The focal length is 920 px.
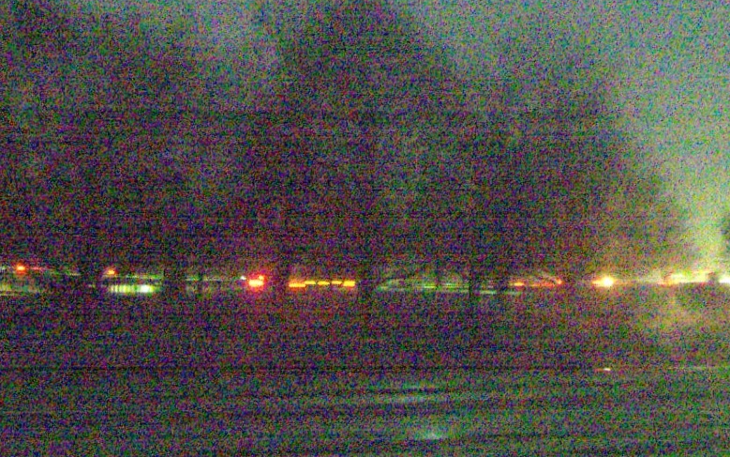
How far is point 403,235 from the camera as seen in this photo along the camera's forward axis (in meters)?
33.1

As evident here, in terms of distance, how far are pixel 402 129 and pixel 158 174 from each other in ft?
42.2

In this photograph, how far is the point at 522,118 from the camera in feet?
103

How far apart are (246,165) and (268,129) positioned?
3.26 m

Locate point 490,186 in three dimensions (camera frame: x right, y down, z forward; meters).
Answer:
(4.14, -1.32, 30.51)

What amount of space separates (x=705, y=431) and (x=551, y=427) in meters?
0.92

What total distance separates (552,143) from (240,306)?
97.0 ft

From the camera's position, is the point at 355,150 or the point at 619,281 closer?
the point at 619,281

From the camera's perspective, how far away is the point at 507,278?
34501 mm

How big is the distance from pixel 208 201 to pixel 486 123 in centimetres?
994

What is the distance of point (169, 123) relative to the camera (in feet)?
77.5

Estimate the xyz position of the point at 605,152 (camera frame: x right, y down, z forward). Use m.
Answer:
(8.75, -2.64, 33.52)

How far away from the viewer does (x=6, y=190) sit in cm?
2256

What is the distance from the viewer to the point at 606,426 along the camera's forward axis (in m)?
3.52

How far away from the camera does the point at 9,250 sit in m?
27.3

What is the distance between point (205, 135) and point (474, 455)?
2166 cm

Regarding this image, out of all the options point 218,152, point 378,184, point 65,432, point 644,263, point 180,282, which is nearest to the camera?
point 65,432

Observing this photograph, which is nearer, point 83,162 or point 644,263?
point 83,162

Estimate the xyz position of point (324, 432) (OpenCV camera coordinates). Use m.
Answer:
(-0.13, 0.63, 2.93)

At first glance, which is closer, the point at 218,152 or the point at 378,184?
the point at 218,152

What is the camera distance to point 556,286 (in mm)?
44873

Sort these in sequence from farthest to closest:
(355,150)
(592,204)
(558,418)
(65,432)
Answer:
(355,150) → (592,204) → (558,418) → (65,432)

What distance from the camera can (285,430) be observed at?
2873 millimetres
